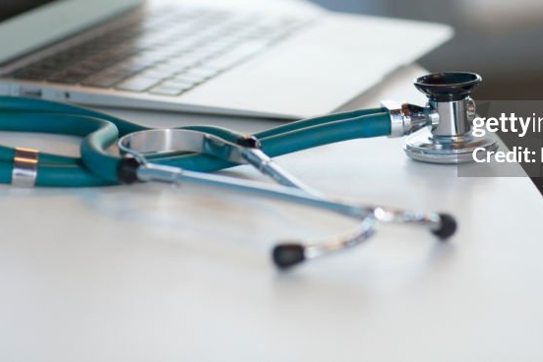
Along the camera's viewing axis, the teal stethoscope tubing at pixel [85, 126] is 94 cm out.
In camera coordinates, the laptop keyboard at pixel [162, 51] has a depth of 110 cm.
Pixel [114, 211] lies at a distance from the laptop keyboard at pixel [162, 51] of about 25 cm.
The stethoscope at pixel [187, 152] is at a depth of 90 cm.
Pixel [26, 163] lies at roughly 87 cm from the camera.
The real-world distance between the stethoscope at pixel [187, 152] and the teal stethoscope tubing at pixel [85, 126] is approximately 7 cm.
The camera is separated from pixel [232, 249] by 81 cm.
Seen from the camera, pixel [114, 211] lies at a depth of 86 cm.
